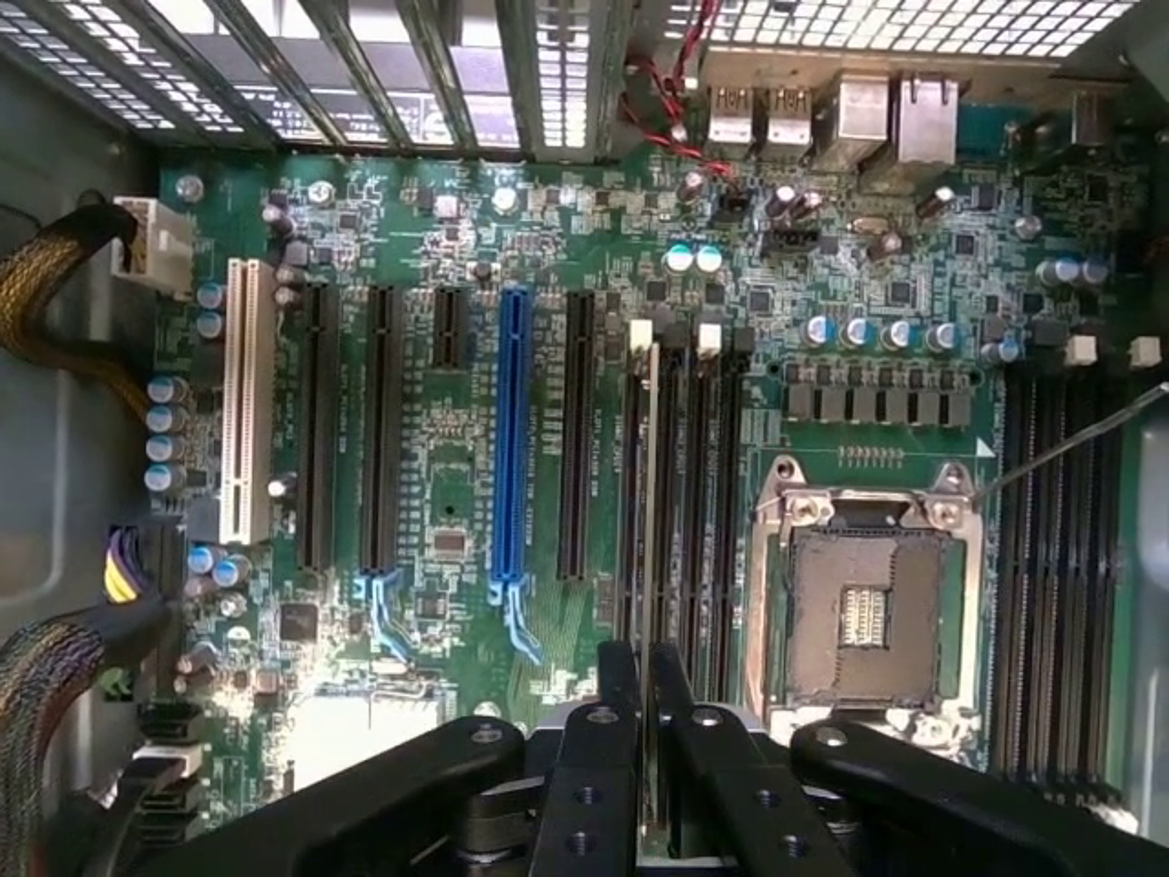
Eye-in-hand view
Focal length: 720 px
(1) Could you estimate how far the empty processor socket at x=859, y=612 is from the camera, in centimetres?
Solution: That's 23.2 centimetres.
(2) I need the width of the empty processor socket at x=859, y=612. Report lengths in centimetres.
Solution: Approximately 5.0 centimetres.
